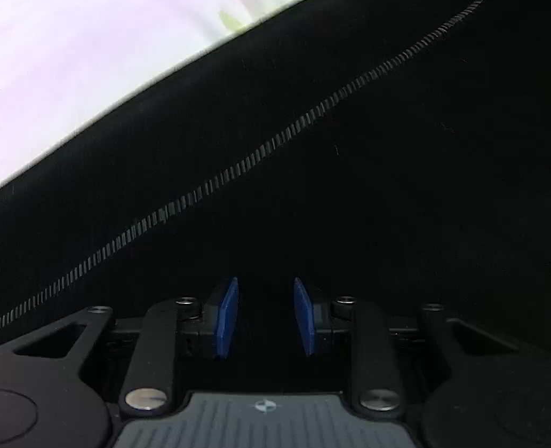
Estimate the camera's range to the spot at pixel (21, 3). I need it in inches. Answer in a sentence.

The spot at pixel (21, 3) lies at roughly 8.9 inches from the camera.

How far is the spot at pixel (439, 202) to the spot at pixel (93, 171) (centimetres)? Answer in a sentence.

A string stretched from the spot at pixel (439, 202) to the spot at pixel (93, 171) would measure 16.9 centimetres.

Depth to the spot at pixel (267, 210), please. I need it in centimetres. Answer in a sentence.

In camera coordinates, the spot at pixel (267, 210) has a depth of 17.7 centimetres.

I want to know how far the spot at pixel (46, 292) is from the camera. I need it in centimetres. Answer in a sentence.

The estimated depth of the spot at pixel (46, 292) from the camera is 16.2 centimetres.

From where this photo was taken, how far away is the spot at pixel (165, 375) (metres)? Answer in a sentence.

Seen from the camera, the spot at pixel (165, 375) lies at a depth of 0.069 metres.

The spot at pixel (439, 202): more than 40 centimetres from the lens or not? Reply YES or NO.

NO

